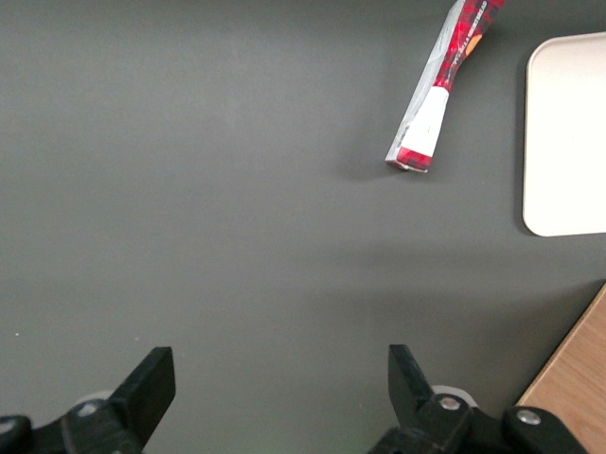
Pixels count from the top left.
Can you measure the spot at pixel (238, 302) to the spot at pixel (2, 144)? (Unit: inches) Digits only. 17.1
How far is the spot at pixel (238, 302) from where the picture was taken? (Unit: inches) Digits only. 23.1
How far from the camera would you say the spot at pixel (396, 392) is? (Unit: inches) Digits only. 5.4
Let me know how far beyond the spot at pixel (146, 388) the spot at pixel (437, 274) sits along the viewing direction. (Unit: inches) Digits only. 17.1
